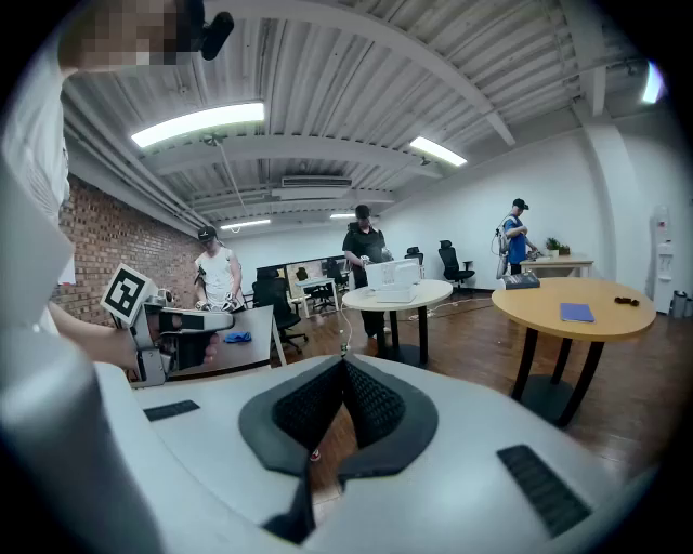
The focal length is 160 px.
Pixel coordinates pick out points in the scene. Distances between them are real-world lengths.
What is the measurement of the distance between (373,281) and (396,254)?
12.998ft

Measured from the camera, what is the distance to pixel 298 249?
4887 mm

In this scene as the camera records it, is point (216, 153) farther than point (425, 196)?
No

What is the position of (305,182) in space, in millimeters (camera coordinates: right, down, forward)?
(-689, -1700, 2756)

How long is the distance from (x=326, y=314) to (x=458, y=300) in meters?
2.77

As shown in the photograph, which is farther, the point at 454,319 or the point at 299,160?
the point at 299,160

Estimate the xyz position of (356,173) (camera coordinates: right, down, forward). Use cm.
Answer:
(30.3, -225.5, 332.4)

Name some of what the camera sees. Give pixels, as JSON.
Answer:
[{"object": "blue book", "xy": [575, 314]}]

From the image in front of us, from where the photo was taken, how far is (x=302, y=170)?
278.8cm

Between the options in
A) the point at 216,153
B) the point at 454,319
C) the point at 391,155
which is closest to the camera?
the point at 216,153

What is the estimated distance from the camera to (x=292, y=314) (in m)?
2.39

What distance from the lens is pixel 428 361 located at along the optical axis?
1391 millimetres

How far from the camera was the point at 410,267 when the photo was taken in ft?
4.86

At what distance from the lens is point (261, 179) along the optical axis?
2.76 metres

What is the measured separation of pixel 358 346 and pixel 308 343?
0.77 meters

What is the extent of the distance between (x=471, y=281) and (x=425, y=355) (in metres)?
2.74

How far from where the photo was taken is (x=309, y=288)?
454.2 cm

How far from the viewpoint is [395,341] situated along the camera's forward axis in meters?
1.74
